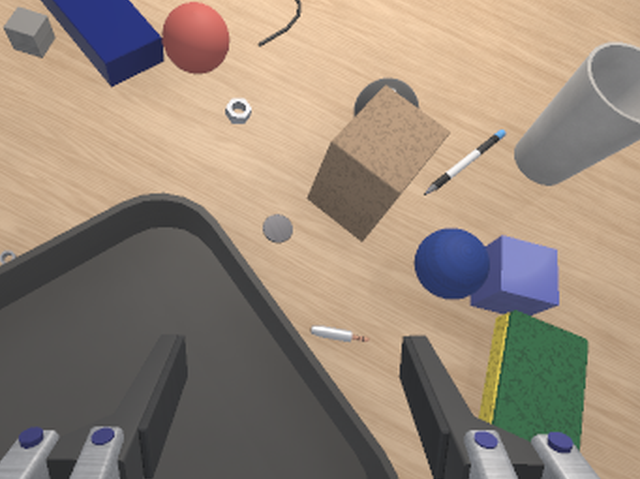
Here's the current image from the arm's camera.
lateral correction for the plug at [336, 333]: right
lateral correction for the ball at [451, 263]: right
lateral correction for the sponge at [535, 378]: right
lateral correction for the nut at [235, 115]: left
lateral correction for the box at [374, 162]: right
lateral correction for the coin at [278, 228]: left
